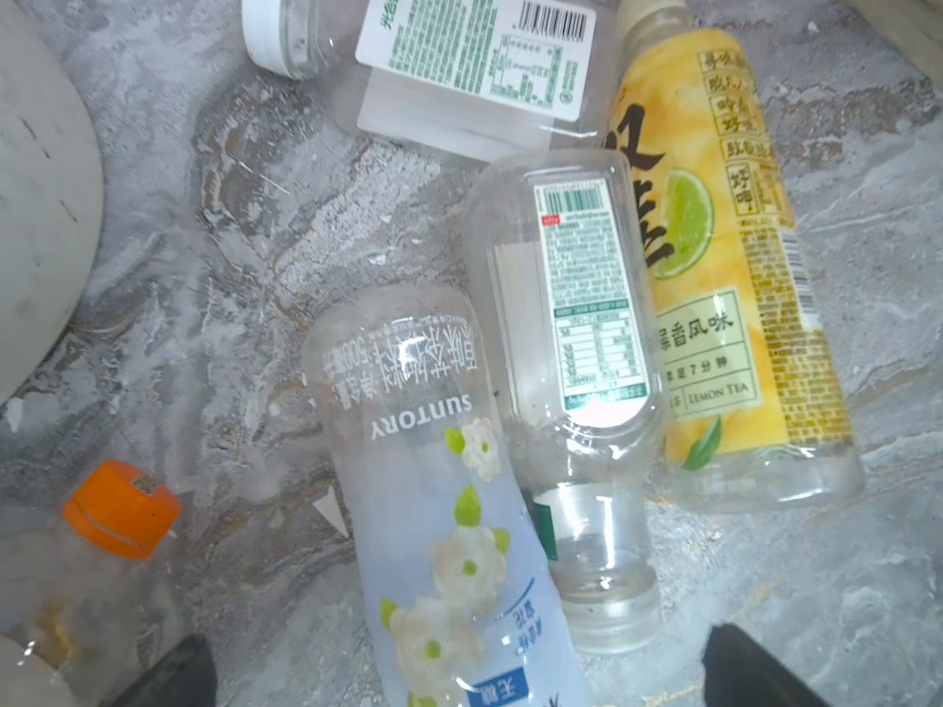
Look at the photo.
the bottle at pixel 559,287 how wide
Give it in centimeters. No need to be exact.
5 cm
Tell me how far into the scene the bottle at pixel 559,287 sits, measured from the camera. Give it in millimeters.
162 mm
